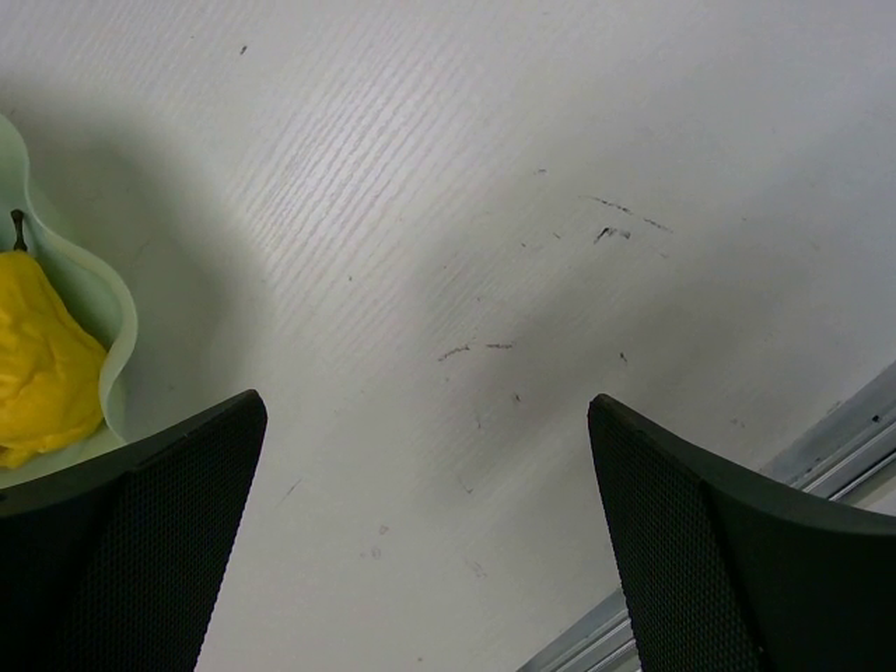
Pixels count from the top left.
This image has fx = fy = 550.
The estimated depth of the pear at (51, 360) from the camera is 24.4 centimeters.
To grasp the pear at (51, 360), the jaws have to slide left.
